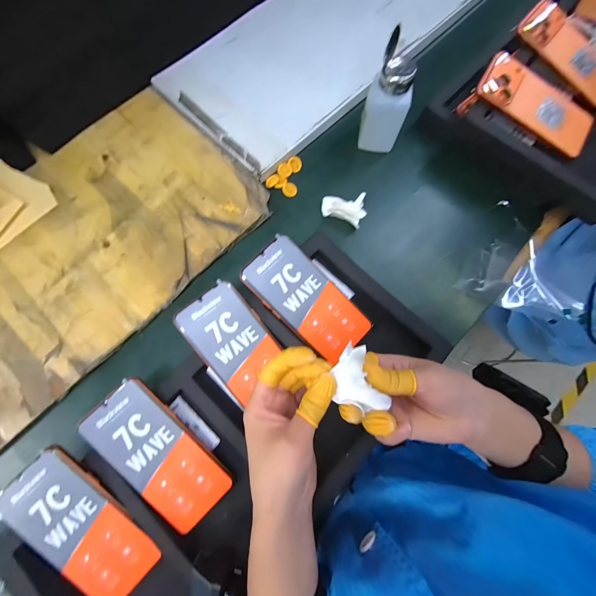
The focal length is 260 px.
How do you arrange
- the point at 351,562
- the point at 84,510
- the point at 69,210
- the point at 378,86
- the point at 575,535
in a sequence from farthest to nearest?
the point at 69,210 → the point at 378,86 → the point at 84,510 → the point at 351,562 → the point at 575,535

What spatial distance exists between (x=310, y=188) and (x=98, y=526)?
18.58 inches

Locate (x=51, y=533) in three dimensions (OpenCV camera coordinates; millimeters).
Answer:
(-249, 238, 265)

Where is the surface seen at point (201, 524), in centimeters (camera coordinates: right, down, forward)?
(-10.5, 24.6, 28.5)

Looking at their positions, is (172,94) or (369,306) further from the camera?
(172,94)

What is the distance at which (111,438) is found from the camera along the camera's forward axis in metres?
0.275

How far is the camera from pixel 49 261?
36.0 centimetres

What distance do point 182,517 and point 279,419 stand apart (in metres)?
0.188

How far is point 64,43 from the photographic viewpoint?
1.006ft

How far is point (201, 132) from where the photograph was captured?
1.294 feet

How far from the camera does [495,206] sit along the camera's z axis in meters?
0.377

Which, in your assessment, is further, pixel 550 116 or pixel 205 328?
pixel 550 116

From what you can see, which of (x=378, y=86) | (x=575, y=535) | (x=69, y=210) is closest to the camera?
(x=575, y=535)

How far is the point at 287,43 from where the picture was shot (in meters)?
0.444

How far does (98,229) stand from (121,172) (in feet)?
0.309

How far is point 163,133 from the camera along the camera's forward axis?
0.400m

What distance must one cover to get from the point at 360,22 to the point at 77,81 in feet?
1.452

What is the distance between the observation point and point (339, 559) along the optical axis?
237 mm

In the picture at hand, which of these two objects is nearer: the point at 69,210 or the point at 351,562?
the point at 351,562

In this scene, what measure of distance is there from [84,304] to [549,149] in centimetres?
64.8

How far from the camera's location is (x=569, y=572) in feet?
0.485

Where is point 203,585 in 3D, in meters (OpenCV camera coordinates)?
(-0.073, 0.222, 0.202)

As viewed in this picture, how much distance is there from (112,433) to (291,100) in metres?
0.505
